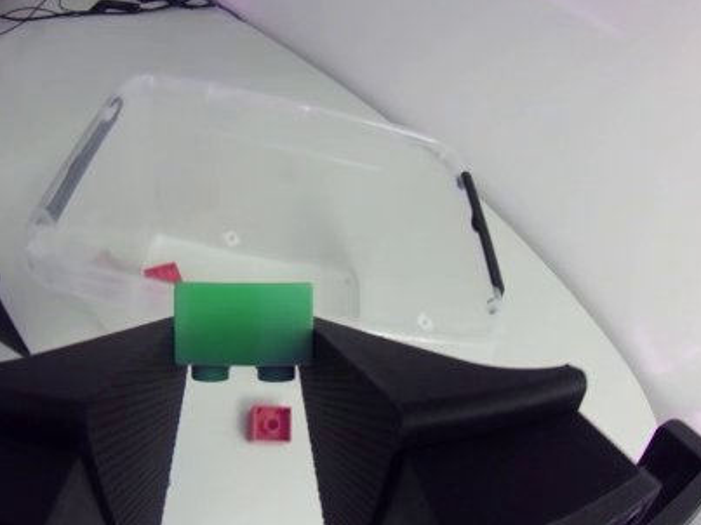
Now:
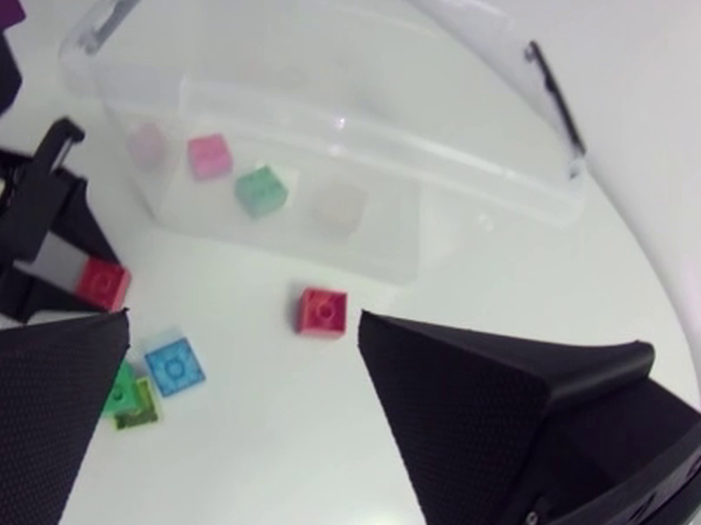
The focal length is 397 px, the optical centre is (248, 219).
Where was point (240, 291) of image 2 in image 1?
[197, 408]
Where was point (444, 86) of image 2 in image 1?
[382, 208]
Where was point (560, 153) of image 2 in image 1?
[483, 291]
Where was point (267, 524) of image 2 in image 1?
out of view
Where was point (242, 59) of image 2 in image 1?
[192, 189]
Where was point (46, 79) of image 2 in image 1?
[10, 191]
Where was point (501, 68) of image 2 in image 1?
[436, 193]
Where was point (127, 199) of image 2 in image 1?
[92, 323]
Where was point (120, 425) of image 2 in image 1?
hidden
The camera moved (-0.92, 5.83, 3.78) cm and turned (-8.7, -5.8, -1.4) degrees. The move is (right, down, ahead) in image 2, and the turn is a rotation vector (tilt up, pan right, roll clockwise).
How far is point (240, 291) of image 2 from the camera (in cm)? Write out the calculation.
Same point in image 1: (197, 408)
Lens distortion: too large to triangulate
Estimated depth ≈ 29.8 cm
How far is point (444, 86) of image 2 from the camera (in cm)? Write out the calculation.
Same point in image 1: (382, 208)
Lens distortion: too large to triangulate
Estimated depth ≈ 30.9 cm
